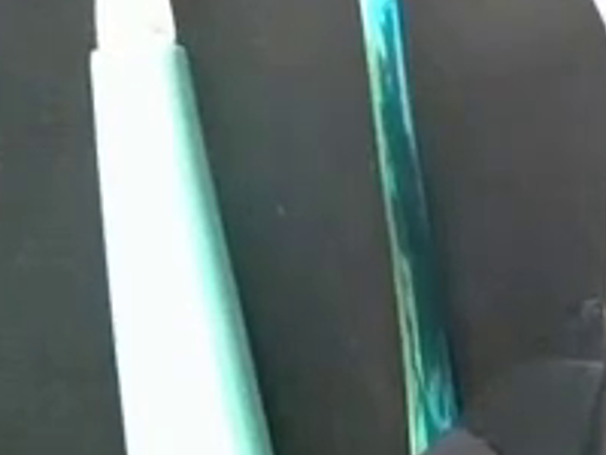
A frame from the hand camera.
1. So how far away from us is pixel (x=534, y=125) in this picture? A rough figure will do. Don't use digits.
twelve centimetres
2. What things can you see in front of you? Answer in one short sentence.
I can see a pale tapered object and a thin, shiny blue-green object on a dark background.
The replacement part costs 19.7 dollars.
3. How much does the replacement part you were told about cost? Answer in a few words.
19.7 dollars
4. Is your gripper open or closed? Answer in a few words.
Can't tell from this view.
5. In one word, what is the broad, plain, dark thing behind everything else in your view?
Surface
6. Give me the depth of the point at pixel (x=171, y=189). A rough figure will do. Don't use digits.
thirteen centimetres
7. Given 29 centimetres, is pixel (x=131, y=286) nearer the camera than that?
yes
